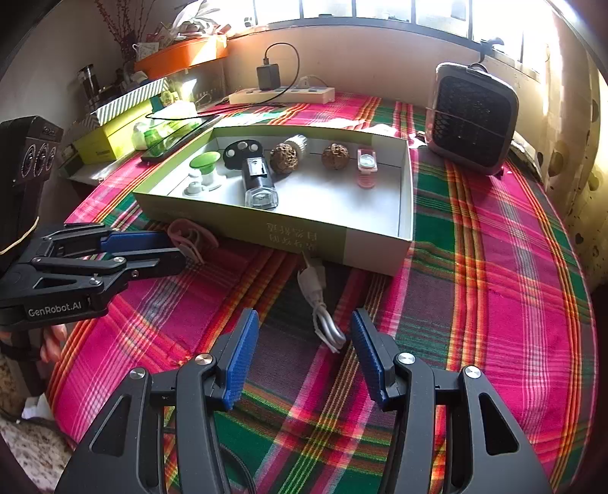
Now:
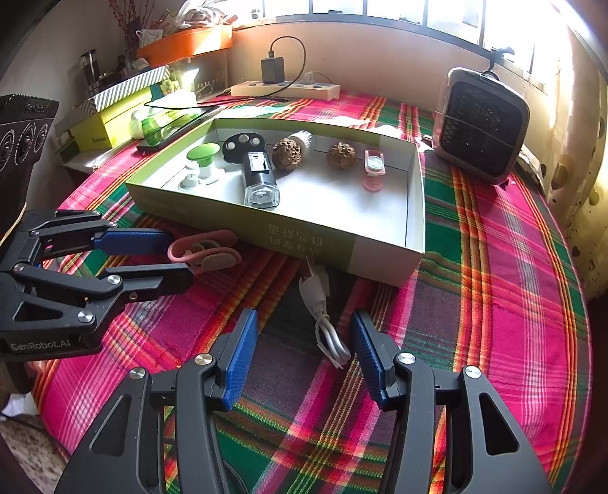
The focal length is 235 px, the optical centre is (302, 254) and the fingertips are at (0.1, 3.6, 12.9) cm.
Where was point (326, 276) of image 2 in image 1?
[323, 269]
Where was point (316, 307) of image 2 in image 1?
[313, 296]
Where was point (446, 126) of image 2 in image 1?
[437, 121]
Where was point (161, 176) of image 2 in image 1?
[166, 185]
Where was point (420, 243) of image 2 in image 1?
[408, 232]
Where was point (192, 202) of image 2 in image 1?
[197, 207]
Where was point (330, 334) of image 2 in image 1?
[326, 321]
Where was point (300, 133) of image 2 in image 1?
[295, 138]
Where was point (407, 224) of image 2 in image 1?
[400, 216]
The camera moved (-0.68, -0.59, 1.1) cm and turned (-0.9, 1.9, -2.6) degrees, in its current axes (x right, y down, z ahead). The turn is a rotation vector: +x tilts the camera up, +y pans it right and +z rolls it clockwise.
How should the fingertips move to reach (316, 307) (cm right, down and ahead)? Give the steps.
In image 1: (313, 296)
Lens distortion: small
Without the rotation = (313, 296) rotated by (0.9, -1.9, 2.6) degrees = (303, 292)
Disparity in y = 292 - 307 = -15 px
Pixels from centre = 292 - 254 = 38 px
Depth = (focal length * move down - pixels from centre * move ahead) / disparity = (235 * (-0.59) - 38 * 1.1) / (-15) = (-138.65 - 41.8) / (-15) = -180.45 / (-15) = 12.0 cm
Right of the camera = (x - centre x) * depth / focal length = (316 - 302) * 12.0 / 235 = 0.7 cm
Down from the camera = (y - centre y) * depth / focal length = (307 - 254) * 12.0 / 235 = 2.7 cm
From the fingertips = (right, down, depth) - fingertips = (0.7, 2.7, 12.0) - (0.1, 3.6, 12.9) = (0.6, -0.9, -0.9) cm
Between the fingers? maybe
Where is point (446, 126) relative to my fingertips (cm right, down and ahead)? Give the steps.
In image 1: (437, 121)
Lens distortion: too large to triangulate
Depth ≈ 21.0 cm
Right of the camera ≈ 17.2 cm
Down from the camera ≈ -15.4 cm
From the fingertips = (right, down, depth) - fingertips = (17.2, -15.4, 21.0) - (0.1, 3.6, 12.9) = (17.1, -19.0, 8.1) cm
Between the fingers? no
